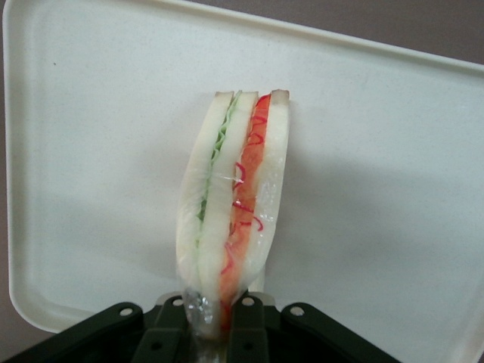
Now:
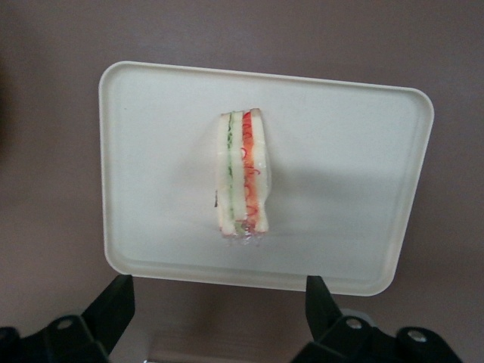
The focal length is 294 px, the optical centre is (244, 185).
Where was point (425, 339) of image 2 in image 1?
on the gripper
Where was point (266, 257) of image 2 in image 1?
hidden
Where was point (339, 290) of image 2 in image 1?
out of view
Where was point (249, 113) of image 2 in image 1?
[267, 98]
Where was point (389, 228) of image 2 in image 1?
[468, 311]
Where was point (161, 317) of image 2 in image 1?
out of view
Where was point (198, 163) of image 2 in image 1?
[170, 171]
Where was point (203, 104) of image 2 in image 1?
[186, 71]
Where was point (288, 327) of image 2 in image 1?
out of view
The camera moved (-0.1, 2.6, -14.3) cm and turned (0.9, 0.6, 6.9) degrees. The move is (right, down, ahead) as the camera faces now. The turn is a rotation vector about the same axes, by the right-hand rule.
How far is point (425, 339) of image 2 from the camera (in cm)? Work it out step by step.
Match in image 1: it moves with the camera, so can't triangulate
Depth: about 9.2 cm
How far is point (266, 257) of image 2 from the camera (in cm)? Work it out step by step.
Match in image 1: hidden, so can't triangulate
Depth: about 38.4 cm
